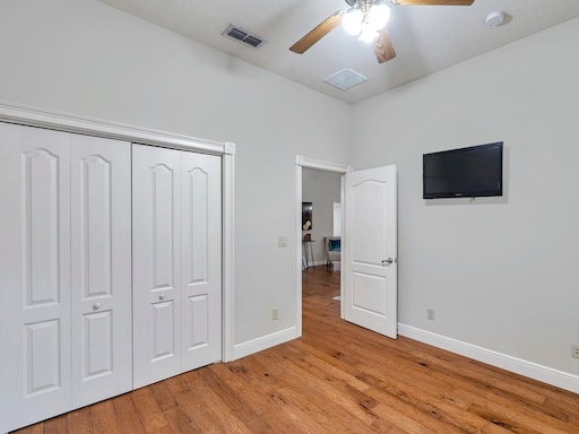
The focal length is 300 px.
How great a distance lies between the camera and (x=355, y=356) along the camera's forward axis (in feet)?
10.0

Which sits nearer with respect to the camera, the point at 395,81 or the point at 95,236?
the point at 95,236

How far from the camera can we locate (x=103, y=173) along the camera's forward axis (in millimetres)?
2450

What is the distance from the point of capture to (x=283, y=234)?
346 centimetres

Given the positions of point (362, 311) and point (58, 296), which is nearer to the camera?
point (58, 296)

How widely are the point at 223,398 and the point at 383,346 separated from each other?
179 centimetres

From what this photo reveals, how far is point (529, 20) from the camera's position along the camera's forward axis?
7.70 feet

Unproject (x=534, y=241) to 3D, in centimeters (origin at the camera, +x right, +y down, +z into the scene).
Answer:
(219, 22, 253)

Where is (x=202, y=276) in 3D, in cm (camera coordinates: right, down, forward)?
(-80, 56, 292)

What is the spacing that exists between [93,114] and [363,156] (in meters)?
2.99

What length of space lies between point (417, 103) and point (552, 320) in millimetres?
2548

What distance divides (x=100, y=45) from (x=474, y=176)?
11.2ft

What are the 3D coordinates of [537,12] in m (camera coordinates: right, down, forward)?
(1.98, -1.62, 2.25)

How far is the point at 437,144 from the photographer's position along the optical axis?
323 centimetres

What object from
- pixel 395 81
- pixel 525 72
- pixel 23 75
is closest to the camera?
pixel 23 75

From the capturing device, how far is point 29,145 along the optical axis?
2202 mm

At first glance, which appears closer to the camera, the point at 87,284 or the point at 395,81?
the point at 87,284

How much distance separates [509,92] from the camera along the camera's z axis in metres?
2.68

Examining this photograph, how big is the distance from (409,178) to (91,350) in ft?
11.4

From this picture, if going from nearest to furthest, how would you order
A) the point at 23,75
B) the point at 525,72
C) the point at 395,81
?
the point at 23,75
the point at 525,72
the point at 395,81

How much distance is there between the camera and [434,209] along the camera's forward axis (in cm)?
326

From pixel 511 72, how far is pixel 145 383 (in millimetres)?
4256

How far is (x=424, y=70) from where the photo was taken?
3.21 metres
